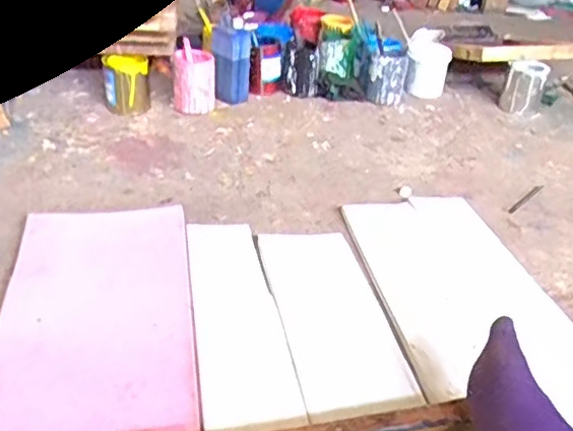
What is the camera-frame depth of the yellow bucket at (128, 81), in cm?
149.3
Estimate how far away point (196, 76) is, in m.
1.400
